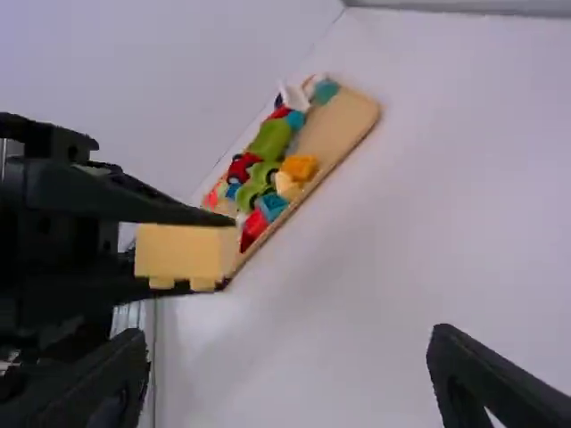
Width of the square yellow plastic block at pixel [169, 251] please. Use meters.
0.019 meters
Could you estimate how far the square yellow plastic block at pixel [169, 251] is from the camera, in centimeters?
The square yellow plastic block at pixel [169, 251] sits about 13.1 centimeters away.
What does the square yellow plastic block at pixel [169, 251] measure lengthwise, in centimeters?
Somewhere around 3.9 centimeters.
